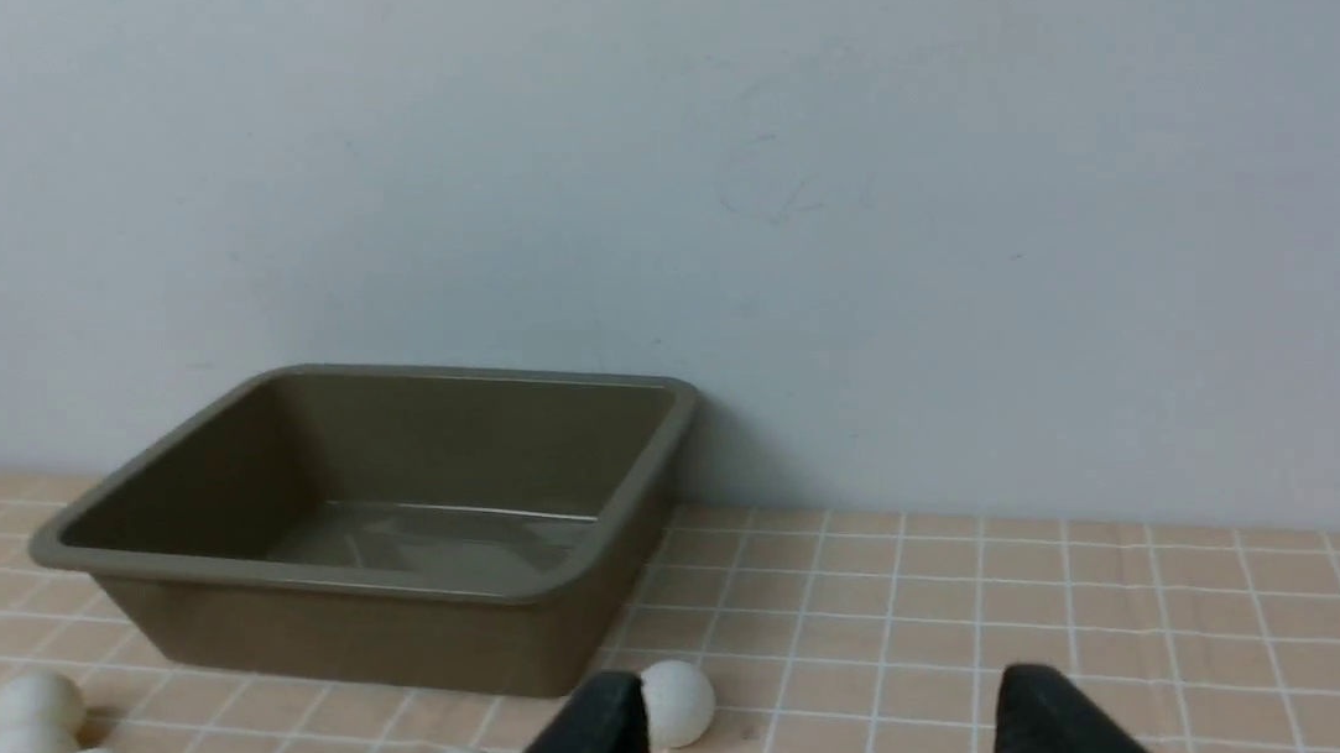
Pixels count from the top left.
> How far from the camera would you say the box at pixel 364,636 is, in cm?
Somewhere near 55.4 cm.
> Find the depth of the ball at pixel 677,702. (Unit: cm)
Roughly 51.2 cm.
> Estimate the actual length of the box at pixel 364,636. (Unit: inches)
About 12.3 in.
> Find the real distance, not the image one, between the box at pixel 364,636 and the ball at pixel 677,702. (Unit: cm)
16.5 cm or so.
